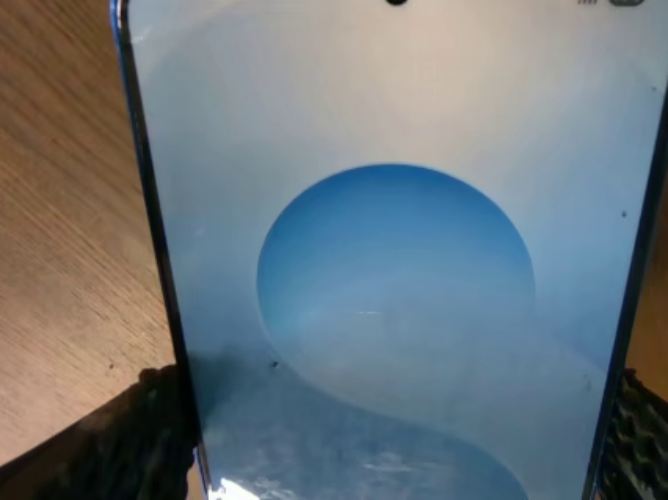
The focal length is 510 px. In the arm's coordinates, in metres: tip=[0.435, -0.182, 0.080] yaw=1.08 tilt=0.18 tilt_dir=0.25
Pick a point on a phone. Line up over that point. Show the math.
Phone: pixel (403, 101)
Going straight down, the gripper lands at: (402, 398)
Offset right in the image ≈ 0.001 m
Offset up in the image ≈ 0.055 m
Image right, in the arm's axes = (cos(yaw), sin(yaw)) = (cos(1.08), sin(1.08)) = (0.471, 0.882)
Image up, in the arm's axes = (-sin(yaw), cos(yaw)) = (-0.882, 0.471)
Move = offset right · image right + offset up · image up = 0.001 · (0.471, 0.882) + 0.055 · (-0.882, 0.471) = (-0.048, 0.027) m
New position = tip + move = (0.435, -0.182) + (-0.048, 0.027) = (0.387, -0.155) m
Distance to move = √((-0.048)² + 0.027²) = 0.055 m
Lined up already (within 0.02 m)? 0.055 ≥ 0.02, so no
